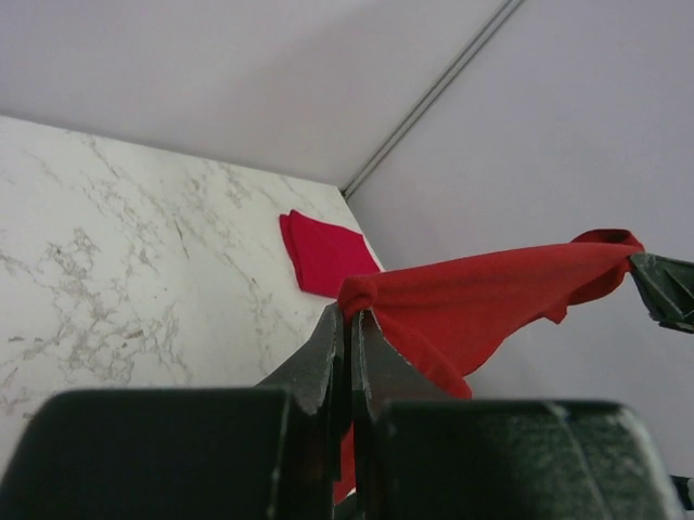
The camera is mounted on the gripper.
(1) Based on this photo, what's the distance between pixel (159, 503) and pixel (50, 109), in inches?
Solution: They're about 33.4 in apart.
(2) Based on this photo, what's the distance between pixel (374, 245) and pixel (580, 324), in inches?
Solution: They're about 21.6 in apart.
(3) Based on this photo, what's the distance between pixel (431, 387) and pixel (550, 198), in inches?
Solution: They're about 35.5 in apart.
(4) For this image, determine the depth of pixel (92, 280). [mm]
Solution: Approximately 574 mm.
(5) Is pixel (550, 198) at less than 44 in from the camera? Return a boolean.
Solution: true
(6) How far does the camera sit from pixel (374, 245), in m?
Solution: The camera is 1.181 m from pixel (374, 245).
